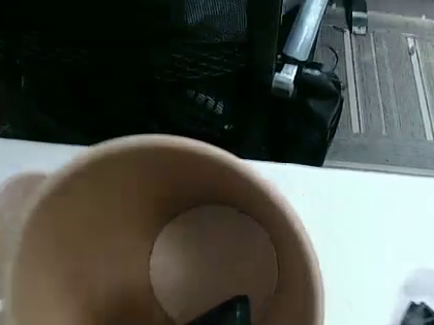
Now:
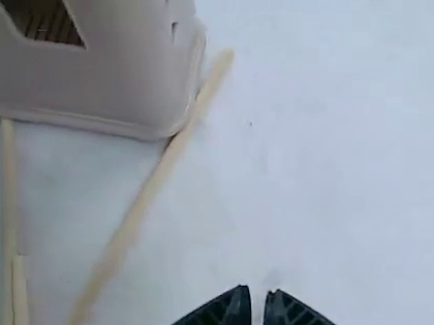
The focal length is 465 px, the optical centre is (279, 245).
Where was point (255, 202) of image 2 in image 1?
out of view
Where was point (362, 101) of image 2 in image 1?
out of view
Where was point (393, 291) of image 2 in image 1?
out of view
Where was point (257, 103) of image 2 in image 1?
out of view
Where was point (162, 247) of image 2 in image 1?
out of view
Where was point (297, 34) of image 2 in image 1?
out of view
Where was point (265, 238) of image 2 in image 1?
out of view
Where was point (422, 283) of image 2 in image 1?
out of view
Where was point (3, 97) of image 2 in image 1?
out of view
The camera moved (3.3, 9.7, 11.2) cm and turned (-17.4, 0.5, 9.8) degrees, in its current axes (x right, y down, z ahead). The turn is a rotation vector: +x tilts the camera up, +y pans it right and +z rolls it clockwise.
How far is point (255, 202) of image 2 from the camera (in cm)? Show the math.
Match in image 1: out of view, so can't triangulate
Depth ~ 22.1 cm
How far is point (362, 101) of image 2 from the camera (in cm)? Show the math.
Match in image 1: out of view, so can't triangulate
Depth ~ 23.6 cm
